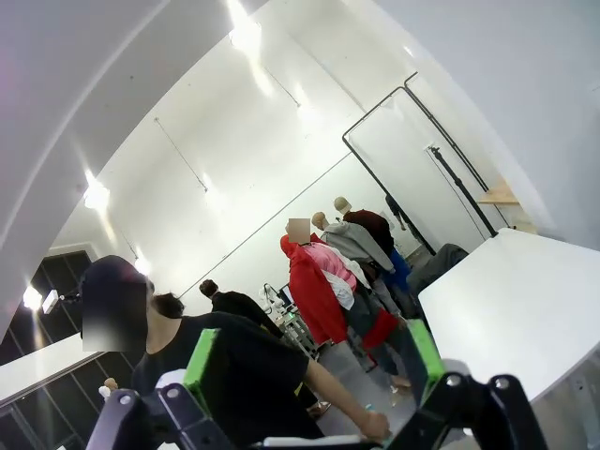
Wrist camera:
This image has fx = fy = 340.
Input: Find out if the point at x=240, y=80 is farther than 8.3 feet from the camera
1) No
2) Yes
Output: 2)
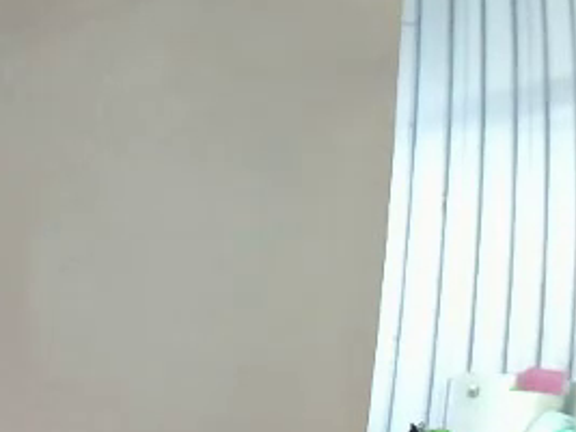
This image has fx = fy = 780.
Input: Find out if the point at x=184, y=240 is farther than 3 feet from the camera
1) Yes
2) No
Output: 2)
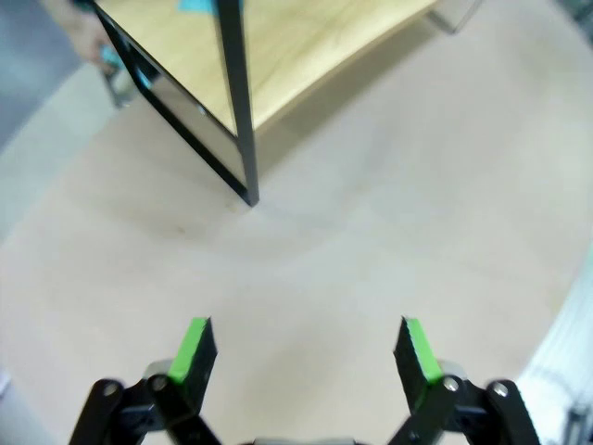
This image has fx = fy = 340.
Input: Find out if the point at x=152, y=189 is farther than 1.6 feet from the camera
1) No
2) Yes
Output: 1)
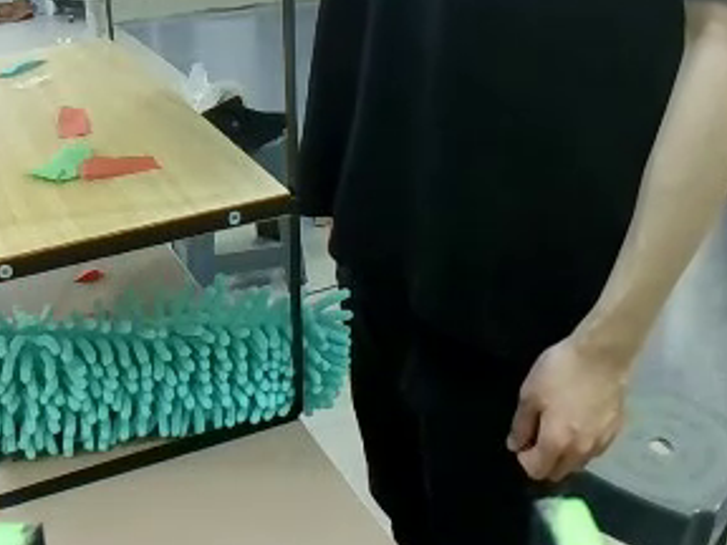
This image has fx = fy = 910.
Input: Find out if the point at x=660, y=452 is farther than 9.1 feet from the camera
1) Yes
2) No
Output: 2)
